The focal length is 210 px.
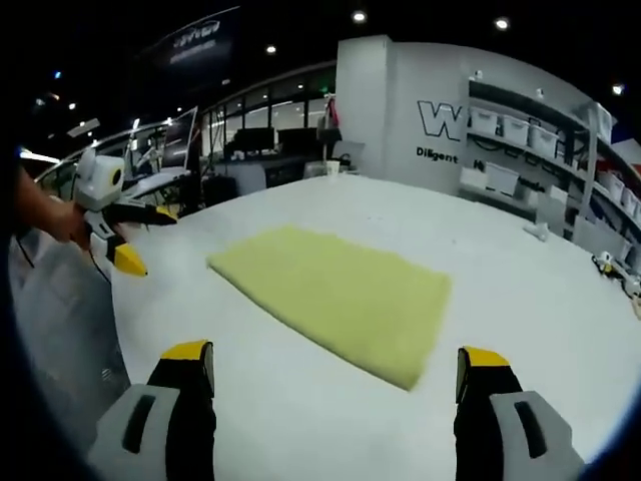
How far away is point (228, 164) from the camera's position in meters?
2.313

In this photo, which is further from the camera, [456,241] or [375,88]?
[375,88]

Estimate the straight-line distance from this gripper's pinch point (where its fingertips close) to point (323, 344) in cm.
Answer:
9.7

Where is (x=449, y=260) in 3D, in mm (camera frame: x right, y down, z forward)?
(230, 19, 373)

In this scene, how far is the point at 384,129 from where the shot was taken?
218.1 cm

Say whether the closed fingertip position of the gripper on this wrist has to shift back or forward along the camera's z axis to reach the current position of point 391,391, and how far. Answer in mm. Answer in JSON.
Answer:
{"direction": "forward", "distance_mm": 34}

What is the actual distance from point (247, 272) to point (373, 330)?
0.686 ft

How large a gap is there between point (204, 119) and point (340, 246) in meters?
7.147

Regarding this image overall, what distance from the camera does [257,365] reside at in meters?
0.181

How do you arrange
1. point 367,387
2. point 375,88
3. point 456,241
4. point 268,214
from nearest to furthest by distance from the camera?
point 367,387
point 456,241
point 268,214
point 375,88

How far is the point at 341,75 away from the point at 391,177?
1.575 meters

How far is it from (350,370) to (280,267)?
0.656ft

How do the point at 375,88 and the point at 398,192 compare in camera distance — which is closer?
the point at 398,192

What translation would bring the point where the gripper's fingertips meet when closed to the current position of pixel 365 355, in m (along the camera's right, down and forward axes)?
(0.023, 0.053, 0.072)

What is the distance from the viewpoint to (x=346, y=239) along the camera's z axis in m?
0.425

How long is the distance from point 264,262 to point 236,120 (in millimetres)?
5609

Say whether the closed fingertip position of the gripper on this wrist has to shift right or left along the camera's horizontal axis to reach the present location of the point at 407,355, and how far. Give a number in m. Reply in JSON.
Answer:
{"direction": "right", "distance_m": 0.068}

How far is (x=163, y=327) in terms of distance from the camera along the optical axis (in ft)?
0.653

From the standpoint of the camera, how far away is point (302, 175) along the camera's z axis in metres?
2.493

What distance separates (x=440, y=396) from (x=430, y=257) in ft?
0.913

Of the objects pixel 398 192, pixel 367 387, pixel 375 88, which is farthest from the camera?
pixel 375 88

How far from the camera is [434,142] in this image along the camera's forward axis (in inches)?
82.97

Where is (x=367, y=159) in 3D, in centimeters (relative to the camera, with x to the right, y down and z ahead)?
(42.8, -111.3, 241.1)

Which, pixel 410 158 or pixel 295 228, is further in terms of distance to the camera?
pixel 410 158

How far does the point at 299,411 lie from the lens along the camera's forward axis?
14.3 centimetres

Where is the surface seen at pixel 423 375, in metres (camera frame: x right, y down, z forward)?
(0.092, 0.127, 0.174)

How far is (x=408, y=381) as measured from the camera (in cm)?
16.9
